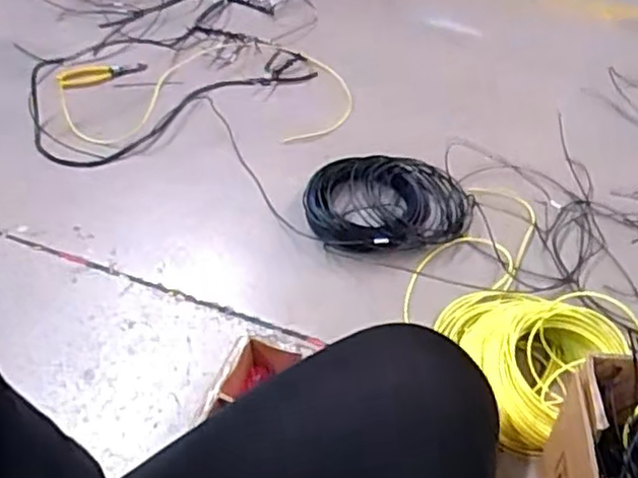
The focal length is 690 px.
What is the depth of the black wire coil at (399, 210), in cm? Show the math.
Endpoints: (303, 210), (474, 199)
Real span ≈ 27.9 cm
Apparent span = sqrt((474 - 303)^2 + (210 - 199)^2) = 171 px
Depth = focal length * real span / apparent span = 690 * 27.9 / 171 = 112.6 cm
